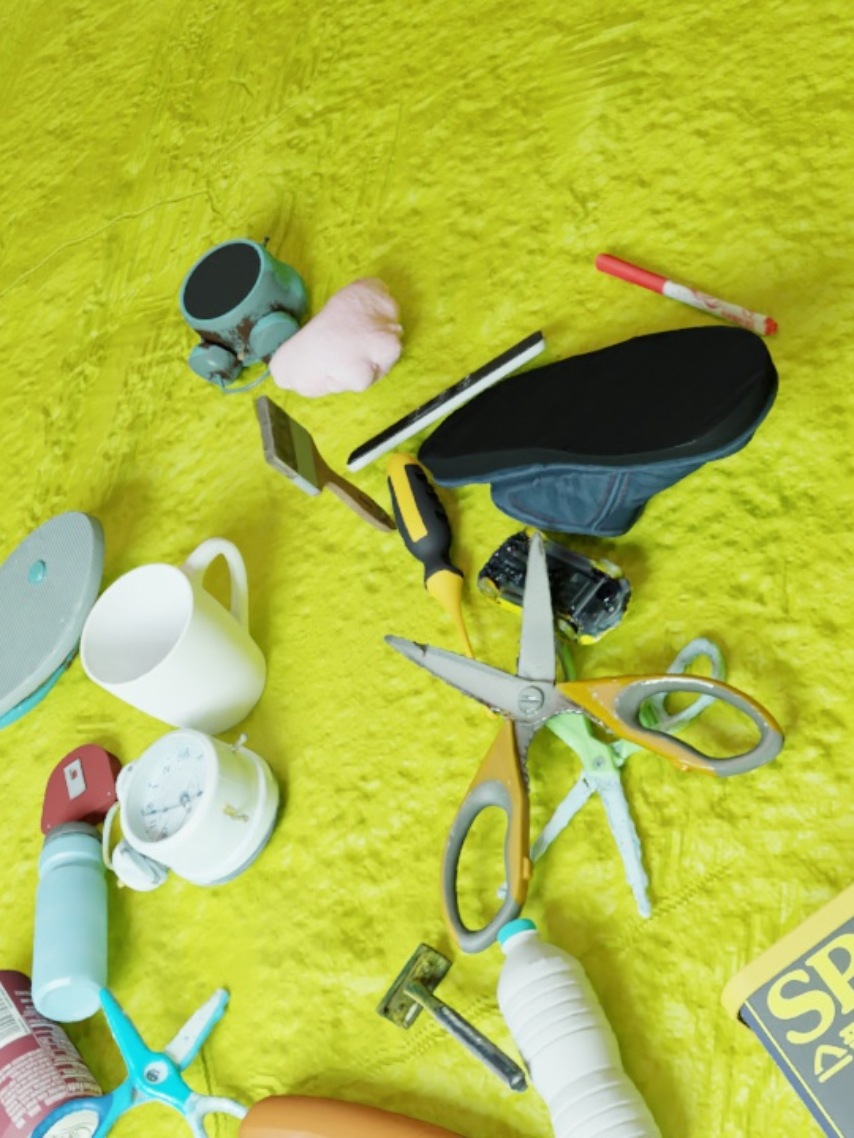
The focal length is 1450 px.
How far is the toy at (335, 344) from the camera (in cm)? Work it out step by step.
Edges: (280, 388), (386, 287)
Actual size across the view ≈ 9.8 cm
Size in pixels = √((386 - 280)² + (388 - 287)²) = 146 px
Distance = focal length · actual size / size in pixels = 1450 · 9.8 / 146 = 97.3 cm
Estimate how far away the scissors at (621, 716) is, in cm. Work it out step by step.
Edges: (445, 922), (767, 710)
Actual size across the view ≈ 19.6 cm
Size in pixels = √((767 - 445)² + (922 - 710)²) = 386 px
Distance = focal length · actual size / size in pixels = 1450 · 19.6 / 386 = 73.6 cm
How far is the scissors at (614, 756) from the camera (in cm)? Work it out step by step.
Edges: (717, 645), (637, 907)
Actual size across the view ≈ 14.1 cm
Size in pixels = √((717 - 637)² + (907 - 645)²) = 274 px
Distance = focal length · actual size / size in pixels = 1450 · 14.1 / 274 = 74.6 cm
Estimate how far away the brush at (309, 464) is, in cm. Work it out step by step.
Edges: (256, 397), (390, 532)
Actual size across the view ≈ 11.1 cm
Size in pixels = √((390 - 256)² + (532 - 397)²) = 190 px
Distance = focal length · actual size / size in pixels = 1450 · 11.1 / 190 = 84.7 cm
